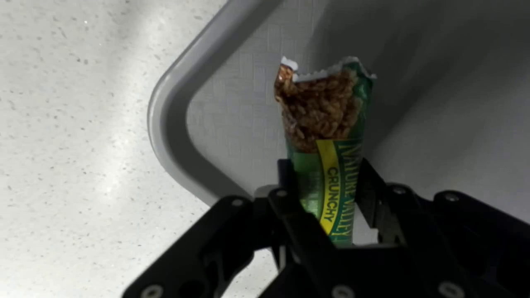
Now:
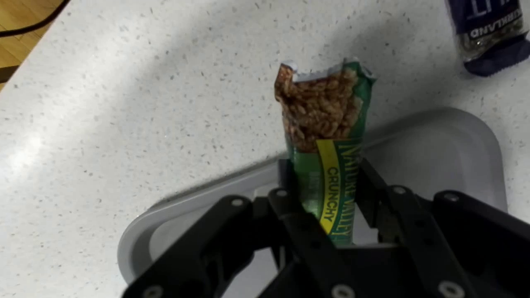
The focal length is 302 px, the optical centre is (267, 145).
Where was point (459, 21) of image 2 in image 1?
out of view
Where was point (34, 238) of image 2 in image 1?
[72, 166]
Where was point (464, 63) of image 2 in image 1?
out of view
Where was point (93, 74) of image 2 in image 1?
out of view
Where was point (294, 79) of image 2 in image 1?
moved
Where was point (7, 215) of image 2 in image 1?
[34, 146]
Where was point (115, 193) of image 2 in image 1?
[123, 78]
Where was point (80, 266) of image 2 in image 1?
[131, 185]
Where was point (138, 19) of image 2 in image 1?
out of view
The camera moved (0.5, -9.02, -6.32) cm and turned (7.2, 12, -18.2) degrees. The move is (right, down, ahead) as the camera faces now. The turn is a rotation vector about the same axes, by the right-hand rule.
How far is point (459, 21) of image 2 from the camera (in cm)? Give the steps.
Same point in image 1: out of view, so can't triangulate
Depth by eye ≈ 18.8 cm
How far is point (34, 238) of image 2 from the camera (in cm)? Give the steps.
Same point in image 1: (72, 166)
Lens distortion: small
Corrected for the turn = (72, 166) rotated by (-7.2, -12, 18.2) degrees = (-36, 126)
Shift in y = 126 - 238 = -112 px
Pixels from centre = 126 - 145 = -19 px
Depth = (focal length · move down - pixels from centre · move ahead) / shift = (302 · (-9.02) - (-19) · (-6.32)) / (-112) = (-2724.04 - 120.08) / (-112) = -2844.12 / (-112) = 25.4 cm
